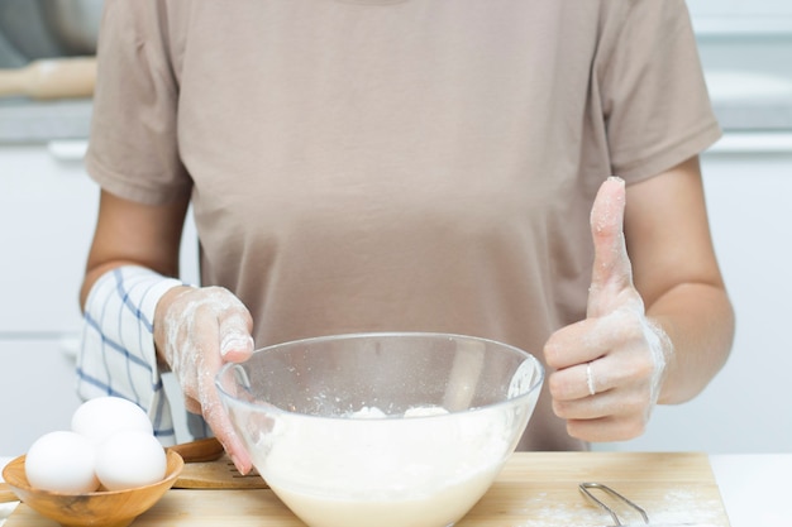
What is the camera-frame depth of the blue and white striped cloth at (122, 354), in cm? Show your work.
Edge pixels: (169, 277), (162, 443)
True size across the line of sight: about 15.2 cm
Size in the image = sqrt((169 - 162)^2 + (443 - 277)^2) = 166 px
Focal length: about 1120 px
Distance = focal length * true size / size in the image = 1120 * 15.2 / 166 = 102.6 cm
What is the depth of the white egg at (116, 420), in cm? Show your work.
Edge pixels: (71, 428), (147, 415)
True size across the line of sight: about 5.5 cm
Size in the image = sqrt((147 - 71)^2 + (428 - 415)^2) = 77 px
Distance = focal length * true size / size in the image = 1120 * 5.5 / 77 = 80.0 cm
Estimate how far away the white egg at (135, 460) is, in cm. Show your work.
Edge pixels: (95, 461), (166, 461)
True size across the line of sight: about 4.7 cm
Size in the image = 166 - 95 = 71 px
Distance = focal length * true size / size in the image = 1120 * 4.7 / 71 = 74.1 cm
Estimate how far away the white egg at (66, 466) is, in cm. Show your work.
Edge pixels: (24, 462), (94, 462)
True size across the line of sight: about 4.6 cm
Size in the image = 94 - 24 = 70 px
Distance = focal length * true size / size in the image = 1120 * 4.6 / 70 = 73.6 cm
